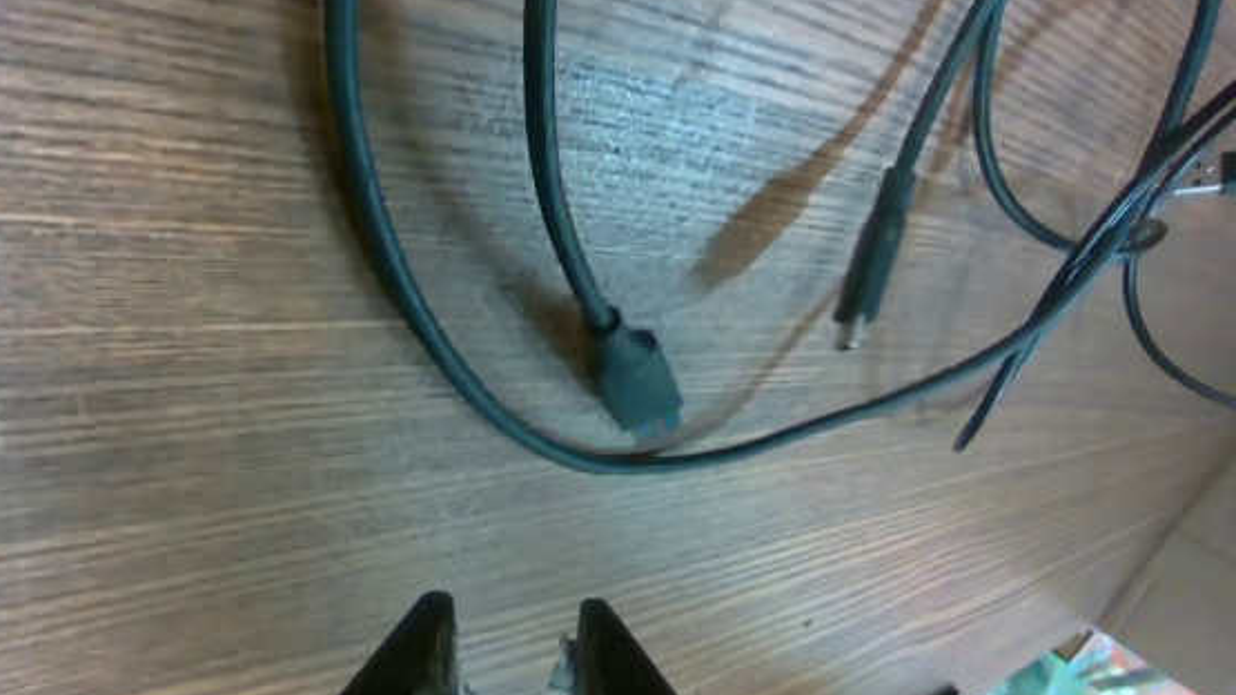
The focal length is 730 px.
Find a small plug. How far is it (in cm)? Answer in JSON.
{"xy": [876, 250], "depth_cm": 17.6}
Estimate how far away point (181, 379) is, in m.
0.105
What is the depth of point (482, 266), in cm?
12.2
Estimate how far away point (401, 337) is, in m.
0.121
